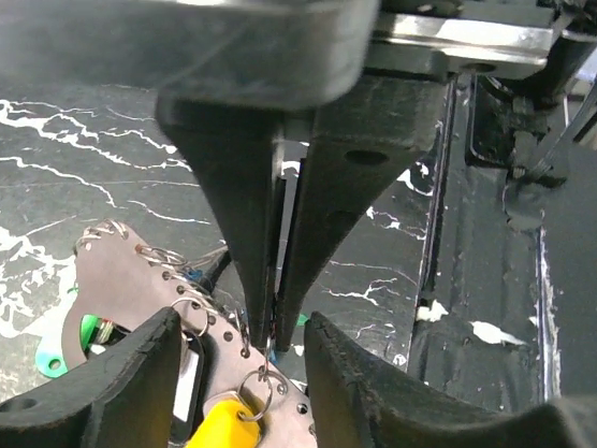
Current distance from fingertips to the yellow tag? Roughly is fine. 0.06 meters
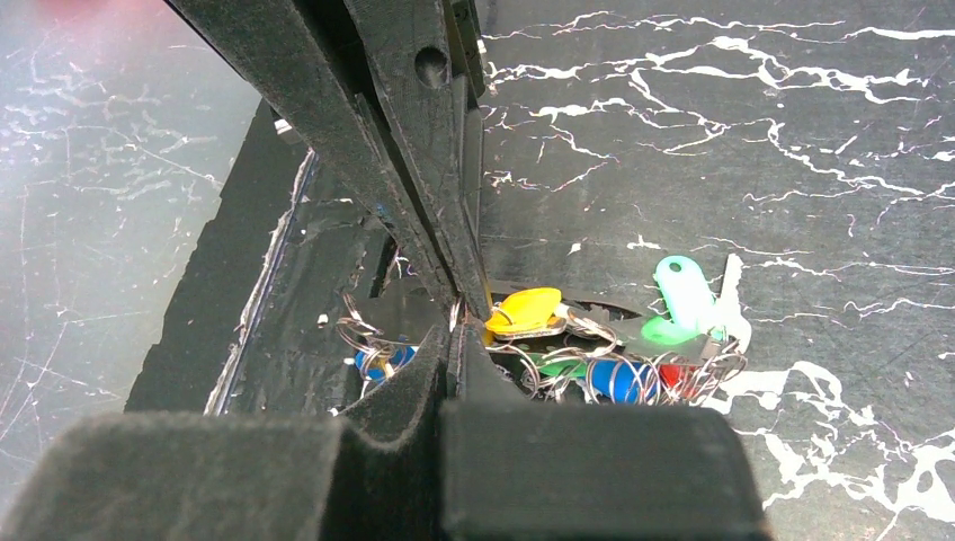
Current distance from fingertips to the yellow tag at (525, 310)? Roughly is fine. 0.04 meters
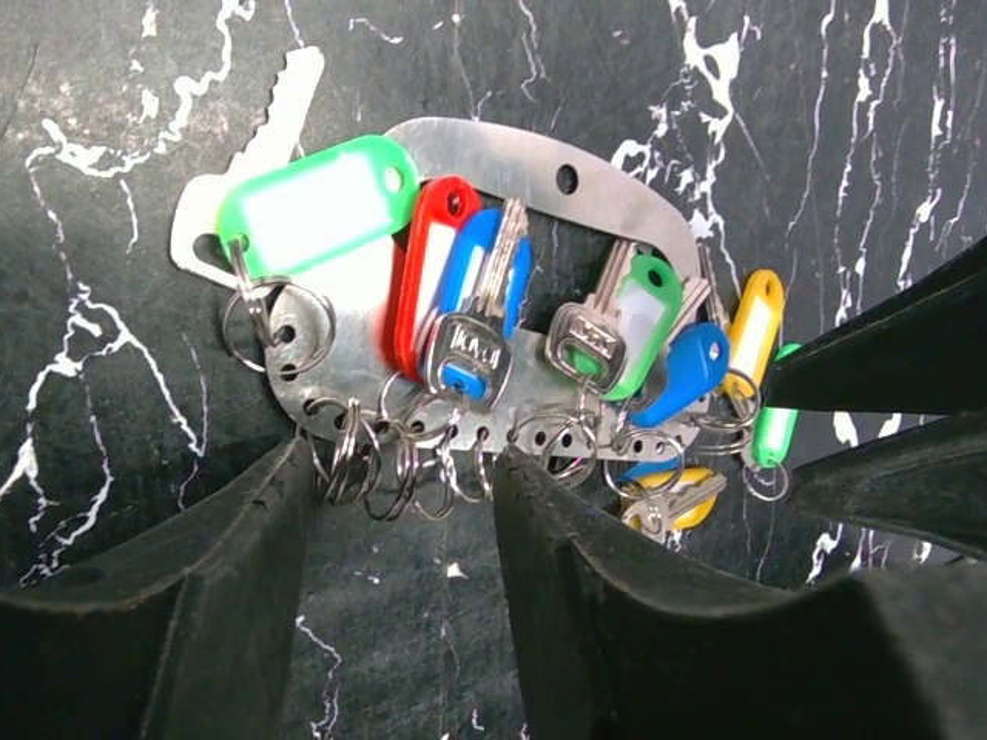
Current distance from fingertips to the green-tagged key at (774, 427)? Roughly is fine. 0.17 meters
